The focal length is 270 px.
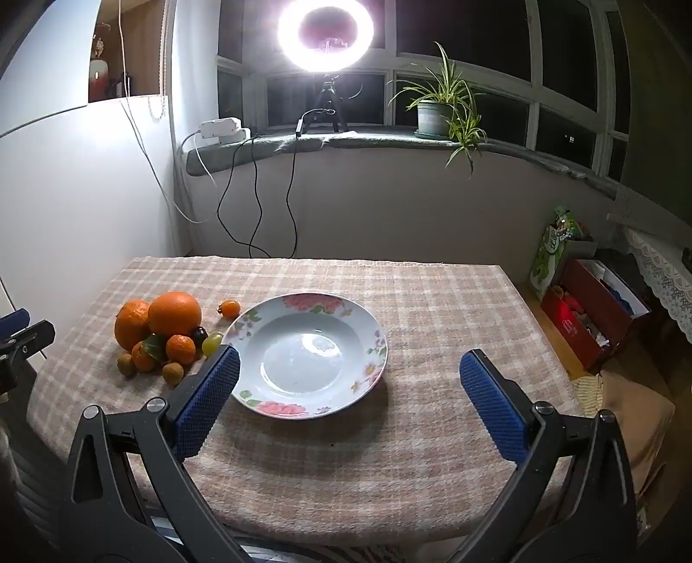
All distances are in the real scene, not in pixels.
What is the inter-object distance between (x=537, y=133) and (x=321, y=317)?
5.600 ft

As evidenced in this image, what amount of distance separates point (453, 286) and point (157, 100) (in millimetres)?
873

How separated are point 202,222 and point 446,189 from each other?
73.8 centimetres

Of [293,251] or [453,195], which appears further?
[293,251]

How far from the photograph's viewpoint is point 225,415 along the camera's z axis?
0.22m

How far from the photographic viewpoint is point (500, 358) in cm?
28.1

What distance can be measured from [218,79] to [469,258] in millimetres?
1253

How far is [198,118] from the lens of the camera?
2.315 ft

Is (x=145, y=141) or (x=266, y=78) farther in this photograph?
(x=266, y=78)

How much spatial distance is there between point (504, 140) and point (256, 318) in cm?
162.5

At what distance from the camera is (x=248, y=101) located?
113.2cm

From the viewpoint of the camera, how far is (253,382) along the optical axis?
0.801ft

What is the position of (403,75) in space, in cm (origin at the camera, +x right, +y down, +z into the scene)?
(29.1, -103.2, 108.6)

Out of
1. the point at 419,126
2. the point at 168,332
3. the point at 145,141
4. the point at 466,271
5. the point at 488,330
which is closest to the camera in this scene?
the point at 168,332

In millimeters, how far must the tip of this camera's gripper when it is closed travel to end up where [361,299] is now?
259

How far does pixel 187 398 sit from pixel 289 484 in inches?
6.70

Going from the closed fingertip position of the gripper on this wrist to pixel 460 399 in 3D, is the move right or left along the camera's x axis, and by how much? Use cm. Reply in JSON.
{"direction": "right", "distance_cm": 11.7}

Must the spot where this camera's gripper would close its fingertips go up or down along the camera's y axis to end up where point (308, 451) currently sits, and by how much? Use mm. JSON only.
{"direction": "down", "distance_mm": 122}

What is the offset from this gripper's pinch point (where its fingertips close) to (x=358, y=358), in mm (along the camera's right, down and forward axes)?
(10, 55, 146)

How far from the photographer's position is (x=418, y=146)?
0.62m

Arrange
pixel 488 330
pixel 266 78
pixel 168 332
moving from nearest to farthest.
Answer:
pixel 168 332, pixel 488 330, pixel 266 78

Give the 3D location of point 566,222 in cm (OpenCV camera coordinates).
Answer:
(68.4, -15.8, 61.3)

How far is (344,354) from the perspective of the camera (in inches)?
11.40

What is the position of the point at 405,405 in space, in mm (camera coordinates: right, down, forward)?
(57, 131, 239)

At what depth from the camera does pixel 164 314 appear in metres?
0.27

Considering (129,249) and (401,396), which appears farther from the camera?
(129,249)

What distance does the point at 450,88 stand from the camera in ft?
1.90
